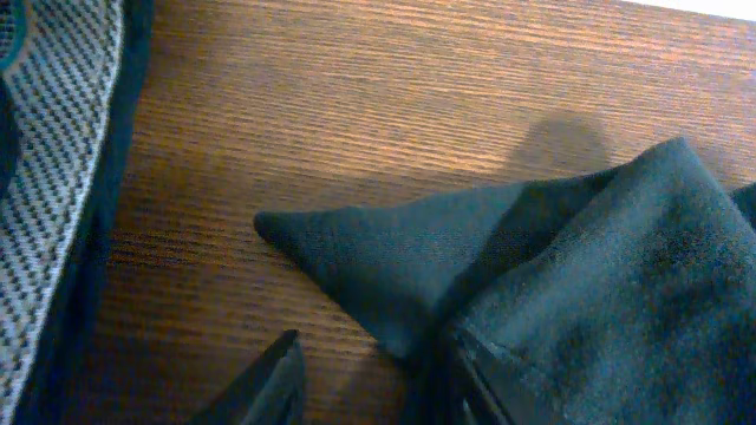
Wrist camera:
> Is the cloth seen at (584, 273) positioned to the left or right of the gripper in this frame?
right
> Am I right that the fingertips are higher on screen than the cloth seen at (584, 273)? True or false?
false
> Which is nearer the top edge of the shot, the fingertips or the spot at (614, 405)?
the fingertips
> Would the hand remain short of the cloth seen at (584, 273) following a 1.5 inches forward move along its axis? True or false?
false
